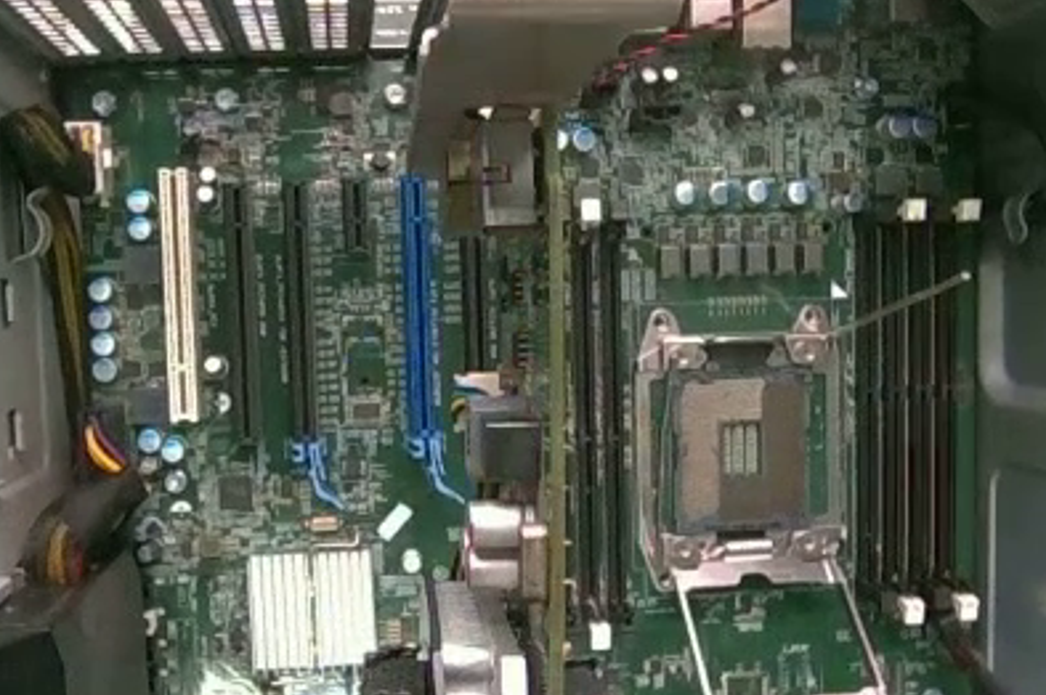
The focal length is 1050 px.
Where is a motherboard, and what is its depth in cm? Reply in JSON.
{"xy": [301, 330], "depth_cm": 36.4}
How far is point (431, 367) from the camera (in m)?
0.37
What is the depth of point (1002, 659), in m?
0.38
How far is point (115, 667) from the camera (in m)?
0.31
